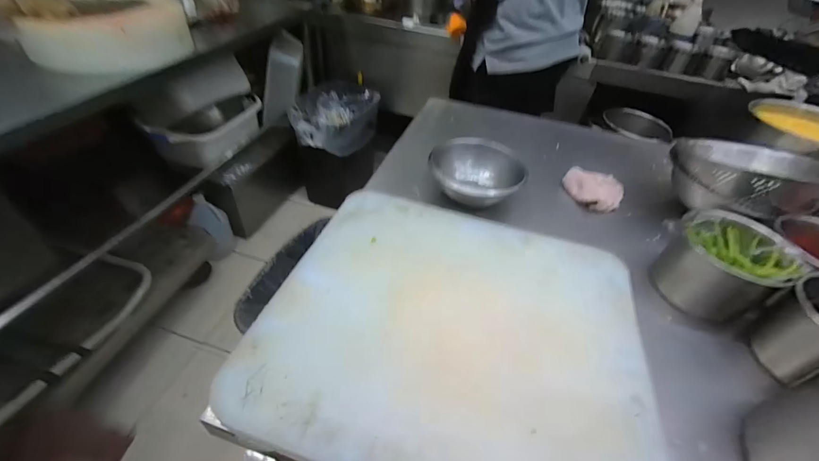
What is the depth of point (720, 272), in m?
0.387
